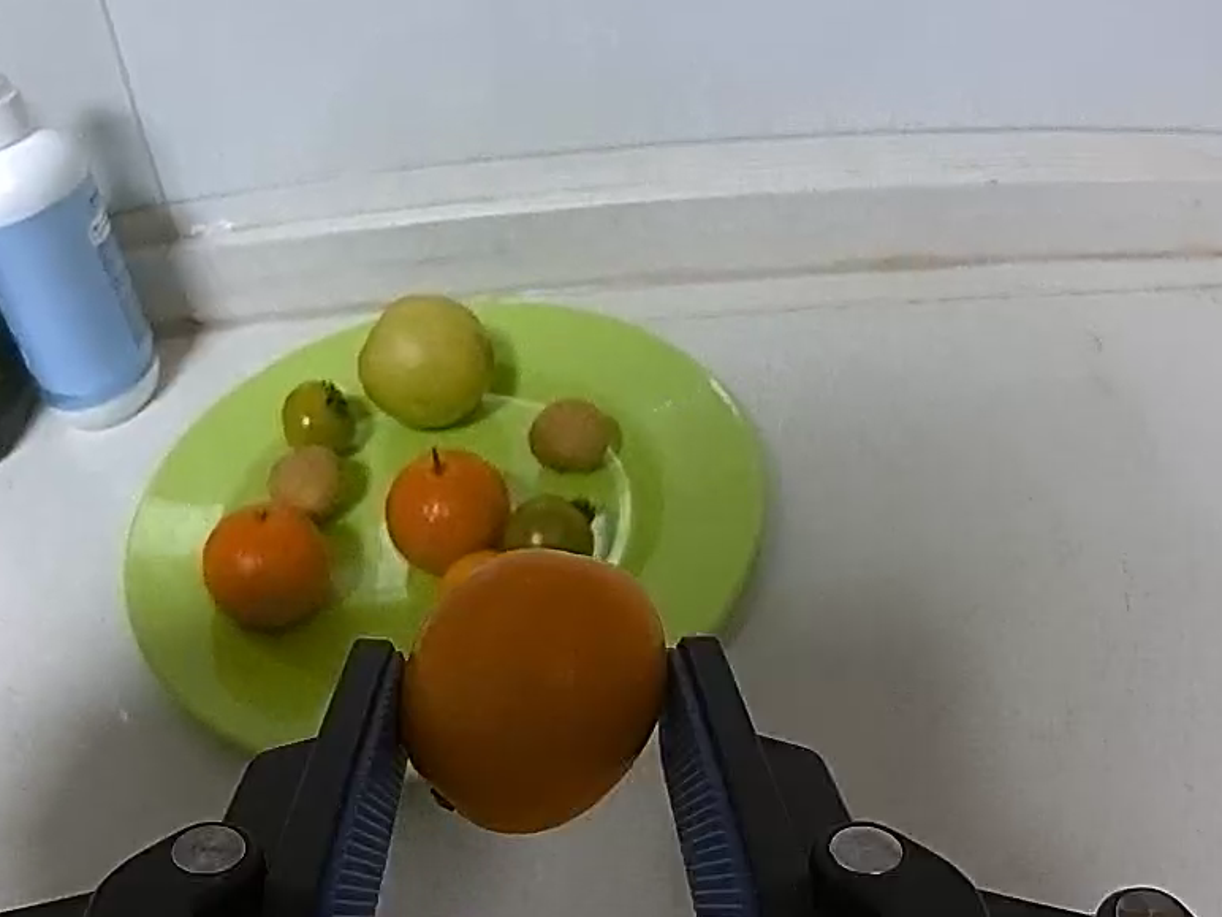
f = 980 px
If each object's y is its pixel distance from the top edge of the image, which is nearer zero, the green fruit located at (426,360) or the orange located at (540,659)?

the green fruit

To tow the green fruit located at (426,360) toward the nearer side edge of the picture, do you pull it right?

no

If pixel size alone were used to judge real size, would that method overestimate or underestimate the dish soap bottle located at (30,201) relative to the orange located at (540,659)?

underestimate

If the gripper is at the image centre, which way, right or left, must it move in the image to reach the green fruit located at (426,360)?

left

Scanning the photo from top to bottom, do you reach the green fruit located at (426,360) before the orange located at (540,659)?

yes

In pixel coordinates, is x of the dish soap bottle located at (30,201) minus x of the orange located at (540,659) negative or positive?

negative

